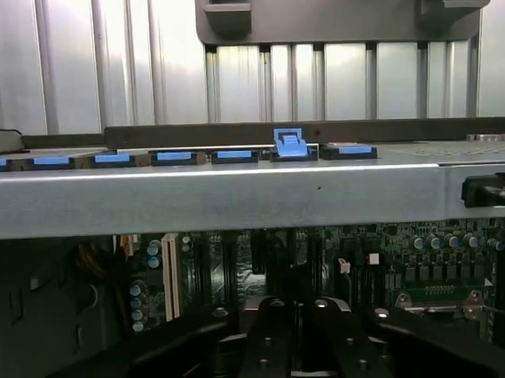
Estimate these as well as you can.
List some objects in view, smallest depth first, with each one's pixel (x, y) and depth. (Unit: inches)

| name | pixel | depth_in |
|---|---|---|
| blue plastic latch | [53, 160] | 4.4 |
| blue plastic latch | [116, 157] | 4.5 |
| blue plastic latch | [165, 155] | 4.6 |
| blue plastic latch | [349, 149] | 4.7 |
| blue plastic latch | [288, 142] | 5.2 |

